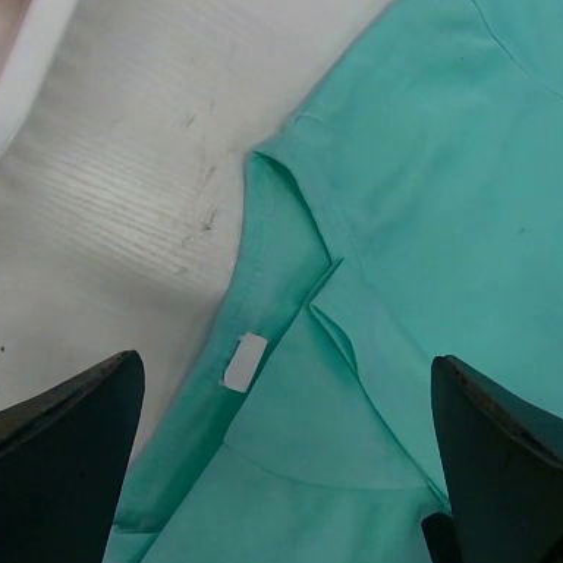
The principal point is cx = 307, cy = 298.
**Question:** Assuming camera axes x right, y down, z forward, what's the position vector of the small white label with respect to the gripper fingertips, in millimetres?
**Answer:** [-25, 16, 110]

